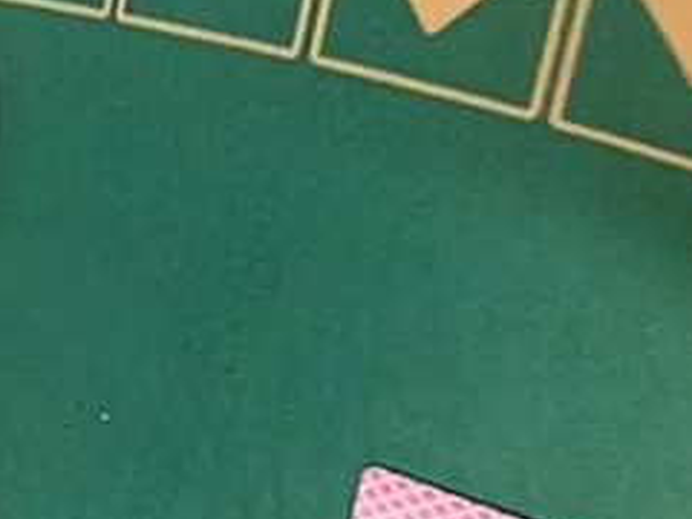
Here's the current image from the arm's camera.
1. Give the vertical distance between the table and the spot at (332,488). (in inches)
0.0
